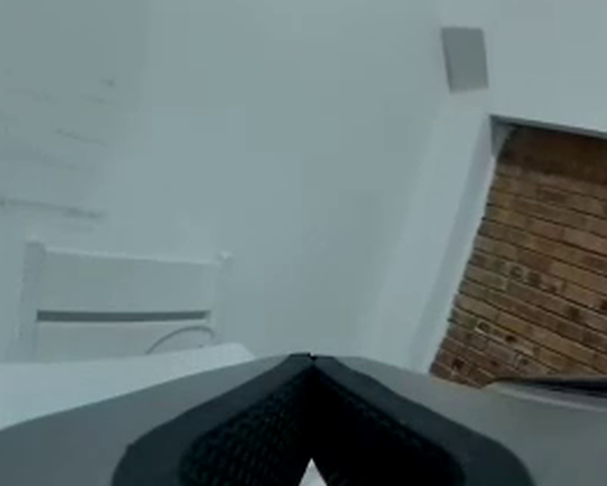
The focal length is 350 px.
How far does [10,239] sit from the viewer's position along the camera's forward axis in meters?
0.41

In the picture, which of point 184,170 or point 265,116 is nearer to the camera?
point 184,170

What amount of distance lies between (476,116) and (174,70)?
93.8 centimetres

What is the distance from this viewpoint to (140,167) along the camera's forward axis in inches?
20.01

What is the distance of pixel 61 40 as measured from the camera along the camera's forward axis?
0.36 meters

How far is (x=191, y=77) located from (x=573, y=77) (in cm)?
106.8

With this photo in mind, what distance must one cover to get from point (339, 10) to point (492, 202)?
2.849 feet

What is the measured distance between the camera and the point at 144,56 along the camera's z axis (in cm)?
44.5

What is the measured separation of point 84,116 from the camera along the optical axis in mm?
425

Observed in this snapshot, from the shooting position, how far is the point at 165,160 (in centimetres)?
53.2

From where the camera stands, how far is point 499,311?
1142mm

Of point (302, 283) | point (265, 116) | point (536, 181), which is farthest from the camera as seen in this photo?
point (536, 181)

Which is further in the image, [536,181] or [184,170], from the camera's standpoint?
[536,181]

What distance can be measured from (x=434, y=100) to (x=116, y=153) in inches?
37.22

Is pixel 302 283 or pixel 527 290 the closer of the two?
pixel 302 283

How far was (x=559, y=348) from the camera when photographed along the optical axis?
3.274ft

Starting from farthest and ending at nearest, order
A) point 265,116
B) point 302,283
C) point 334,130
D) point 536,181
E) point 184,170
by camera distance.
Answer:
point 536,181
point 302,283
point 334,130
point 265,116
point 184,170

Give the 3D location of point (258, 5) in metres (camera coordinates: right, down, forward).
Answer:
(-0.082, -0.418, 0.527)

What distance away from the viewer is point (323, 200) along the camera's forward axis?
815 mm

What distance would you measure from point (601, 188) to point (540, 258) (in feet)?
0.98

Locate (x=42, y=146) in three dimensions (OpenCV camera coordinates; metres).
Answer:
(-0.360, -0.121, 0.403)

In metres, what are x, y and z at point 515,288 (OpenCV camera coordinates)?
(0.722, 0.173, 1.105)

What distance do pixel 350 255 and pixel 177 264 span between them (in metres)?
0.52
